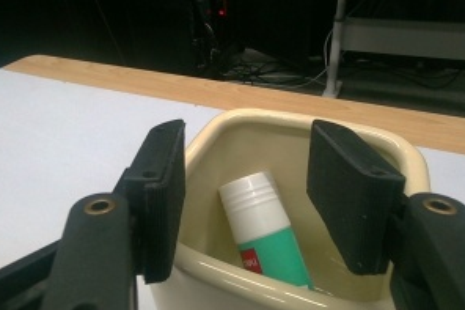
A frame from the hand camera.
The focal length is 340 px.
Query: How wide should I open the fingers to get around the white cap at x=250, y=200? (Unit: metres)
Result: The span of the white cap at x=250, y=200 from edge to edge is 0.023 m.
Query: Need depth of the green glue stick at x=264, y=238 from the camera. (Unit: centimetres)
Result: The green glue stick at x=264, y=238 lies at roughly 13.5 cm from the camera.
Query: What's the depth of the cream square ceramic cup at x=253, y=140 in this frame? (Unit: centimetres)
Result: The cream square ceramic cup at x=253, y=140 has a depth from the camera of 14.9 cm.
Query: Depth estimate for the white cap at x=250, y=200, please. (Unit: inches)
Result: The range from the camera to the white cap at x=250, y=200 is 5.6 in.
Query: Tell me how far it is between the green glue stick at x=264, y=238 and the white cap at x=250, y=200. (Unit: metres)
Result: The straight-line distance between the green glue stick at x=264, y=238 and the white cap at x=250, y=200 is 0.016 m.
